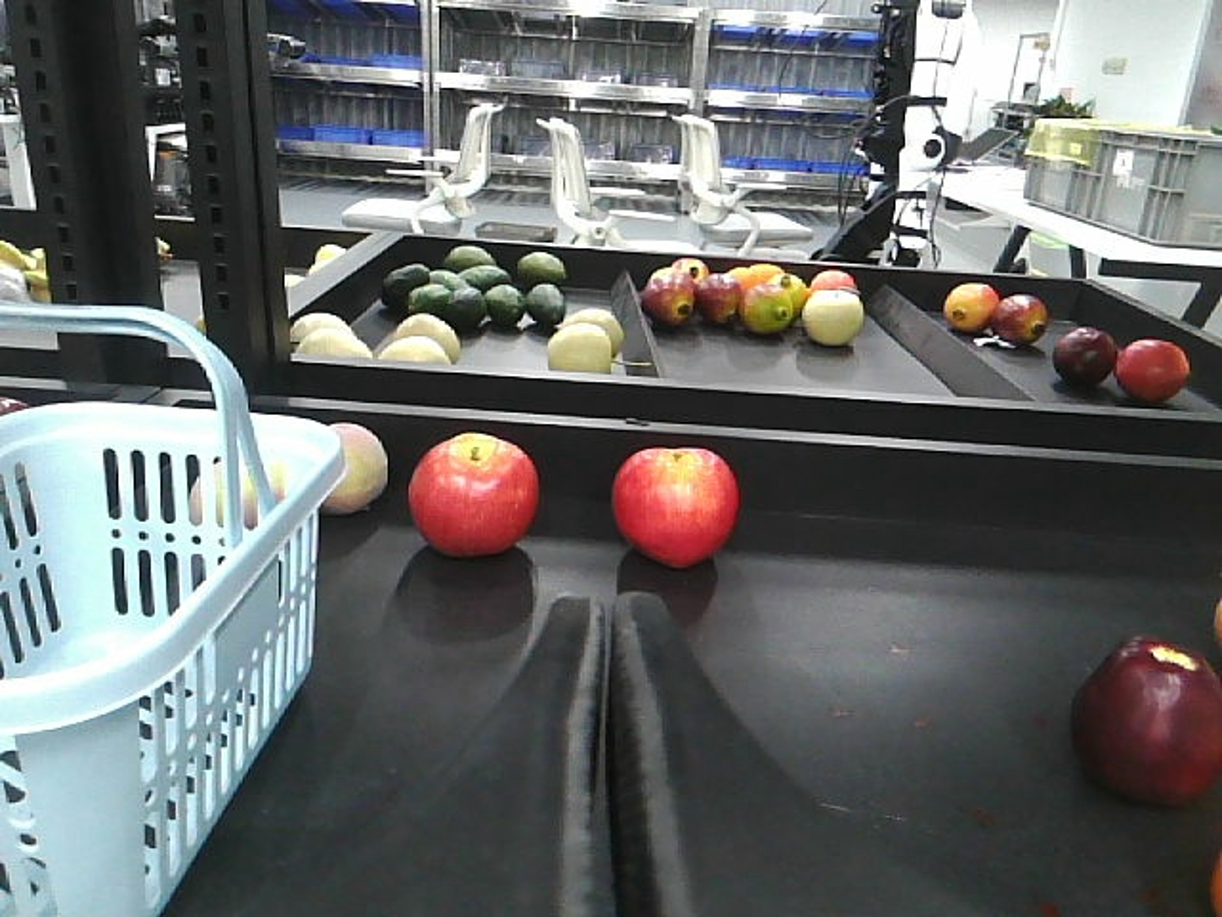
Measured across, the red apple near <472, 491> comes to 0.10 meters.
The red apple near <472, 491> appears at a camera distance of 0.69 meters.
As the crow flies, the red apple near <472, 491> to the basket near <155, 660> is 0.36 meters.
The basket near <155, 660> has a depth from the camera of 0.34 meters.
